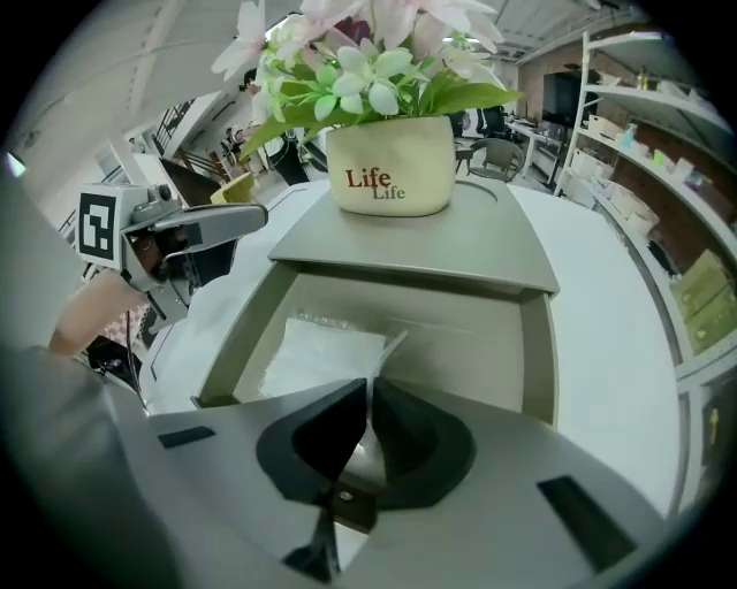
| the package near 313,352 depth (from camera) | 14 cm |
